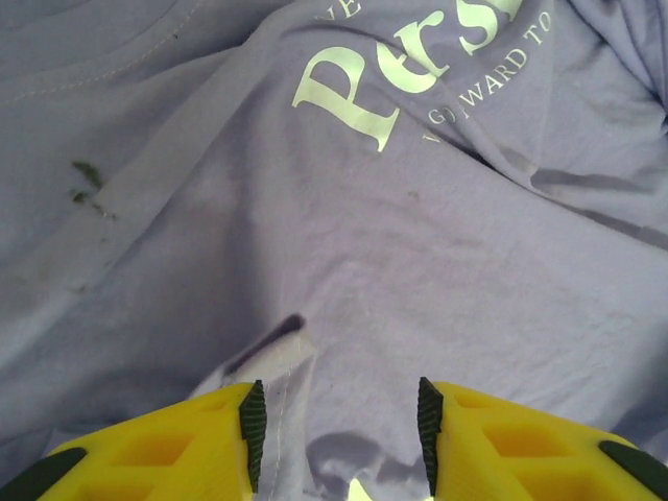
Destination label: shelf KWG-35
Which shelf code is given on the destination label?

The destination label gives shelf KWG-35.

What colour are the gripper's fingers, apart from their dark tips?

The gripper's fingers are yellow.

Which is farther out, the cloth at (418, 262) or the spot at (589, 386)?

spot at (589, 386)

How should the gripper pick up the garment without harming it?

Pinch a raised fold of the fabric gently and lift it slowly, keeping clear of the printed lettering.

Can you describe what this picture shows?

A crumpled greyish-purple garment with pale printed lettering and a few dark green stains fills the view, with a gripper's two fingers at the bottom edge.

